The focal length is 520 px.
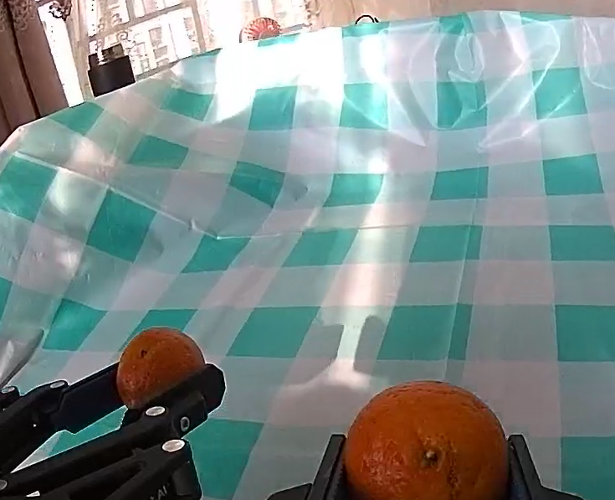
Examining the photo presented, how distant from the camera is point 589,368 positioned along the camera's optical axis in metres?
0.26

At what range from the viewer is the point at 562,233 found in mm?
390

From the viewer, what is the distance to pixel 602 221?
1.276 feet

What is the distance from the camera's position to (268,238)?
1.677 feet

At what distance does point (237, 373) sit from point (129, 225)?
22.3cm

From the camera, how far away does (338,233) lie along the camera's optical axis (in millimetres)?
481

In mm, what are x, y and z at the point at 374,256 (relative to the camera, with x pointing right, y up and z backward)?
(56, -6, -429)

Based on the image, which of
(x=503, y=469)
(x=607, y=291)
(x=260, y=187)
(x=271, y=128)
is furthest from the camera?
(x=271, y=128)

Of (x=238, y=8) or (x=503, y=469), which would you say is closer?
(x=503, y=469)

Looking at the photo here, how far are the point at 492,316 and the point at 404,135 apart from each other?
0.976 feet

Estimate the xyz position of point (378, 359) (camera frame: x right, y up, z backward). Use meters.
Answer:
(0.044, -0.069, -0.319)

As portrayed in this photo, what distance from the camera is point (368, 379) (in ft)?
1.00

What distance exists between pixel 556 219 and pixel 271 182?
0.30 metres

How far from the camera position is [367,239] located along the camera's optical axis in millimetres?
457

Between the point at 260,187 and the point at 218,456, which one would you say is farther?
the point at 260,187

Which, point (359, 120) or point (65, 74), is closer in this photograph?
point (359, 120)

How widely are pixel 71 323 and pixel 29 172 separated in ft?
0.50

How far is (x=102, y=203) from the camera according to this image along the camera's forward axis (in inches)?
18.61

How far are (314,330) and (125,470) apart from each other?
24.1cm

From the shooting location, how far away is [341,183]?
56.6cm

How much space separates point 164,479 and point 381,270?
29.8cm

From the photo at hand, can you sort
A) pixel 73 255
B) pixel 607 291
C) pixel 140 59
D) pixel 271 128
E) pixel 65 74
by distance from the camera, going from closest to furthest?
pixel 607 291
pixel 73 255
pixel 271 128
pixel 65 74
pixel 140 59

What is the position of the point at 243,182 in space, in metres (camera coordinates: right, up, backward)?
(-0.070, 0.072, -0.546)
